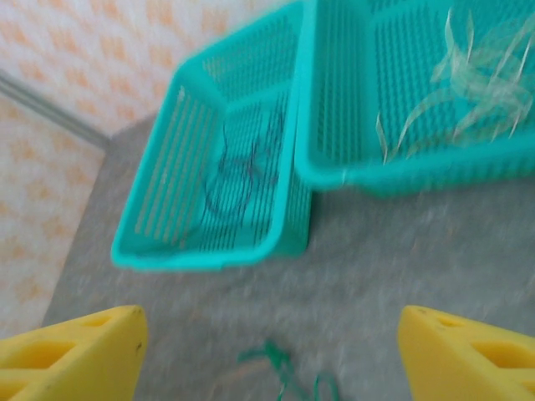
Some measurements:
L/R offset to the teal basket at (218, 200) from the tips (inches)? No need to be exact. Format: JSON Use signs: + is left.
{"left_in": 3}
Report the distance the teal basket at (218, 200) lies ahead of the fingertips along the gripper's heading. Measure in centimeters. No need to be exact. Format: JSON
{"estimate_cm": 37}
